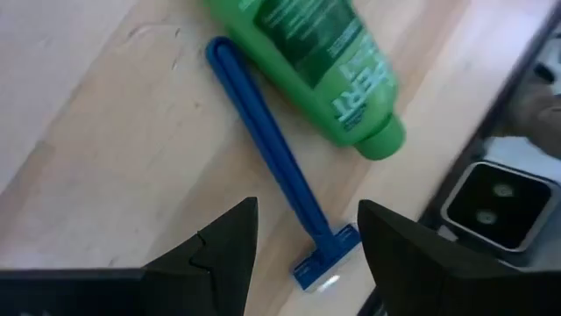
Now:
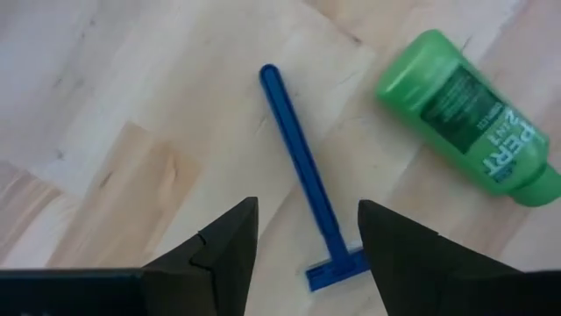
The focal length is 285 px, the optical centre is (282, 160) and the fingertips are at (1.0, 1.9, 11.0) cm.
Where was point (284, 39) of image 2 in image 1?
out of view
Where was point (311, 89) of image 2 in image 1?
out of view
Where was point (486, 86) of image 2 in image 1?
out of view
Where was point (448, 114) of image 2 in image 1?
[293, 25]
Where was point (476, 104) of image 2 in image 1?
[328, 16]
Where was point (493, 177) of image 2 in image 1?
[342, 124]
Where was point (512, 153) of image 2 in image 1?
[364, 93]
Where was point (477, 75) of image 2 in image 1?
out of view
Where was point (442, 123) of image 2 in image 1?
[284, 38]
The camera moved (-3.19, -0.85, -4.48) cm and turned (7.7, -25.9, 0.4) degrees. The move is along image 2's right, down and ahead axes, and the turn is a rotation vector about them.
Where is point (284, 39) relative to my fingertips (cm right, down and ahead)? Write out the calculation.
Match in image 1: out of view, so can't triangulate
Estimated depth ≈ 13.6 cm
Right of the camera = (x - centre x) · depth / focal length = (284 - 282) · 13.6 / 285 = 0.1 cm
Down from the camera = (y - centre y) · depth / focal length = (39 - 160) · 13.6 / 285 = -5.8 cm
From the fingertips = (right, down, depth) - fingertips = (0.1, -5.8, 13.6) - (1.0, 1.9, 11.0) = (-0.9, -7.7, 2.6) cm
If I closed now, would that point be between the fingertips? no
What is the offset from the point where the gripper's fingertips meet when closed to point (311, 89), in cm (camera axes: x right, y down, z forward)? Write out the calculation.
Match in image 1: out of view, so can't triangulate
Estimated depth ≈ 14.0 cm
Right of the camera = (x - centre x) · depth / focal length = (311 - 282) · 14.0 / 285 = 1.4 cm
Down from the camera = (y - centre y) · depth / focal length = (89 - 160) · 14.0 / 285 = -3.5 cm
From the fingertips = (right, down, depth) - fingertips = (1.4, -3.5, 14.0) - (1.0, 1.9, 11.0) = (0.4, -5.4, 3.0) cm
If I closed now, would that point be between the fingertips? no
